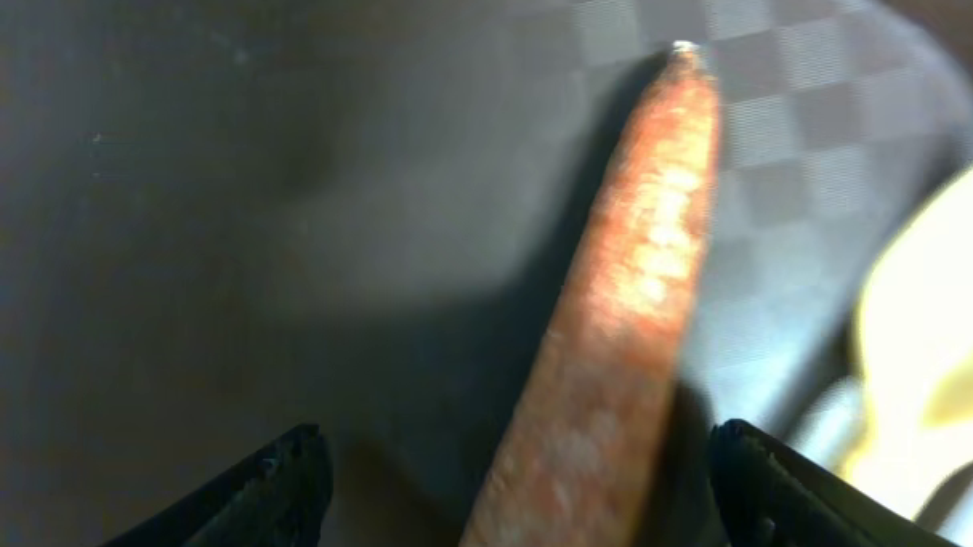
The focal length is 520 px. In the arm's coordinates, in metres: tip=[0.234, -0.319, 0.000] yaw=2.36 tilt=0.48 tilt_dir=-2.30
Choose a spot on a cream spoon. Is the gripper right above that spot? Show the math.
Cream spoon: pixel (946, 331)
Going straight down, the gripper lands at: (512, 451)
Gap right in the image ≈ 0.081 m
Gap up in the image ≈ 0.022 m
Image right, in the arm's axes = (cos(yaw), sin(yaw)) = (cos(2.36), sin(2.36)) = (-0.710, 0.704)
Image up, in the arm's axes = (-sin(yaw), cos(yaw)) = (-0.704, -0.710)
Move = gap right × image right + gap up × image up = 0.081 × (-0.710, 0.704) + 0.022 × (-0.704, -0.710) = (-0.073, 0.041) m
Target = tip + move = (0.234, -0.319) + (-0.073, 0.041) = (0.161, -0.278) m
Distance to move = √((-0.073)² + 0.041²) = 0.084 m
Lined up (within 0.02 m)? 0.084 ≥ 0.02, so no
